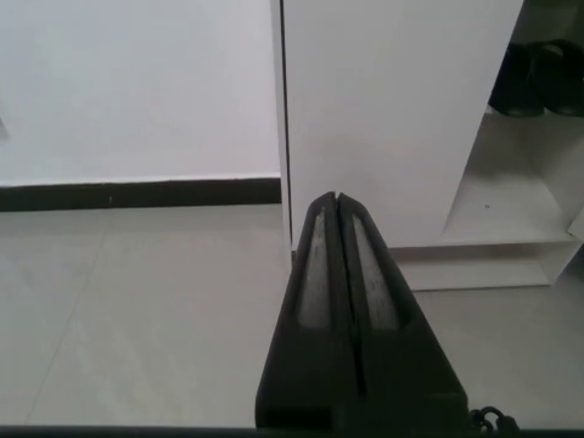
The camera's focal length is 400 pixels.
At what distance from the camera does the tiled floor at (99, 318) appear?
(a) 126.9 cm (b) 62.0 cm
b
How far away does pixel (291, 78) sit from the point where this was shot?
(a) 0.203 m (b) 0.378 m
b
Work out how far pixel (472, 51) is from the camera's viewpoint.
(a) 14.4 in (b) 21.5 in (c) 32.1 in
a
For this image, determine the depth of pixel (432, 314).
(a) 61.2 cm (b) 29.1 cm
a
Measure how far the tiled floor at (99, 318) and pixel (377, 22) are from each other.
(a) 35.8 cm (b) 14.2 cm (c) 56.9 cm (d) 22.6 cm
c
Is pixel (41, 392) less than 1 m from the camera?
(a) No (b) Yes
b
